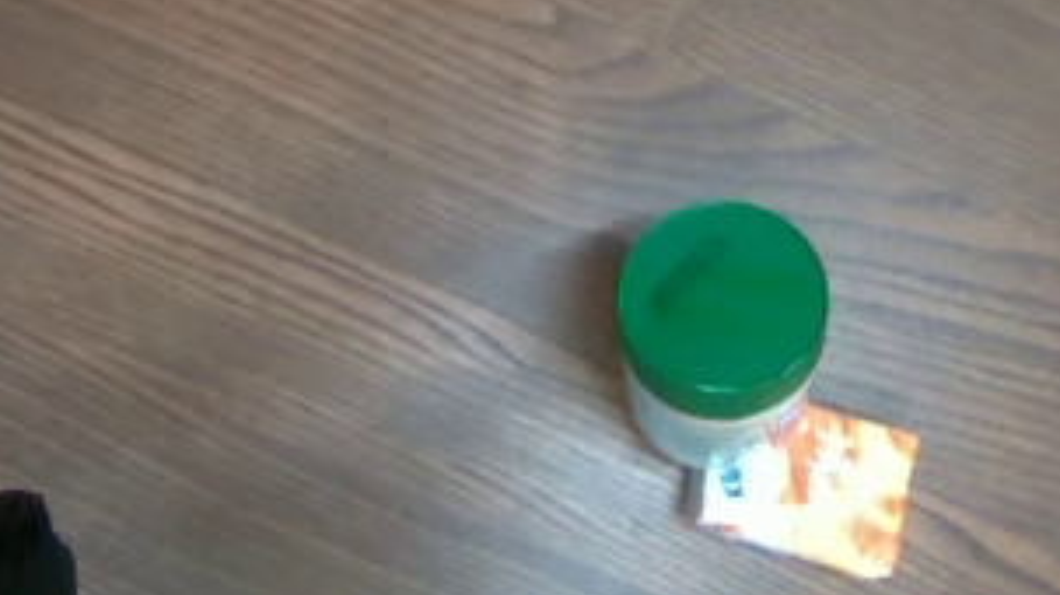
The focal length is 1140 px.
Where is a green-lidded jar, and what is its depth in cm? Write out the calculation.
Position in the image: (725, 281)
Opposite edges: (724, 204), (724, 453)
Span in the image = 453 - 204 = 249 px
Actual span ≈ 8.2 cm
Depth = focal length × actual span / span in the image = 1140 × 8.2 / 249 = 37.5 cm
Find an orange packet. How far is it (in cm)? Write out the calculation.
Position in the image: (802, 498)
Opposite edges: (730, 460), (905, 510)
Span in the image = √((905 - 730)² + (510 - 460)²) = 182 px
Actual span ≈ 6.7 cm
Depth = focal length × actual span / span in the image = 1140 × 6.7 / 182 = 42.0 cm
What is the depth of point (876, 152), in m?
0.469
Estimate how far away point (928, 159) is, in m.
0.473
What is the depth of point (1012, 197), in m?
0.475
